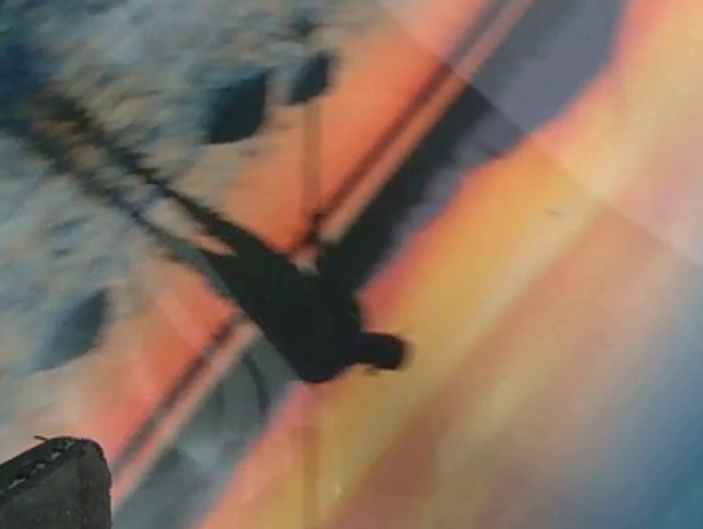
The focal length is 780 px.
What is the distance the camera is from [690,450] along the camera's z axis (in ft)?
0.528

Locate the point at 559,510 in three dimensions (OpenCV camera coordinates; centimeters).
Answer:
(4.3, 5.1, 15.9)

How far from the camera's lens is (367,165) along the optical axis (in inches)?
6.93

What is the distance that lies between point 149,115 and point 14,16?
1.57 inches

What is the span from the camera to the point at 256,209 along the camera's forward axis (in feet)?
0.571

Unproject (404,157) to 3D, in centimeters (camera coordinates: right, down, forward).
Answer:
(1.2, -2.4, 17.6)

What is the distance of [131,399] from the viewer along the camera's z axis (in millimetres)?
166

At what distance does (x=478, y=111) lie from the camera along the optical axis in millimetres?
179

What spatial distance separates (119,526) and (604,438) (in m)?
0.099

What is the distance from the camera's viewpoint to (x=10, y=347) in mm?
169

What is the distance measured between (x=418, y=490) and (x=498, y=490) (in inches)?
0.65

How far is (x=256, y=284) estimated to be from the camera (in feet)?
0.559

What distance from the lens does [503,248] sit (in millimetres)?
171

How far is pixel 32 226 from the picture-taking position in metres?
0.174

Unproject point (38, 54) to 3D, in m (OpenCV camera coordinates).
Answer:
(-0.070, -0.048, 0.182)

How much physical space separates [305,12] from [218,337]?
0.078 metres

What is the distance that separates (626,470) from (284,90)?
113mm

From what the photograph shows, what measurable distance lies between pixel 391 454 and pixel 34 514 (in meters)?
0.086
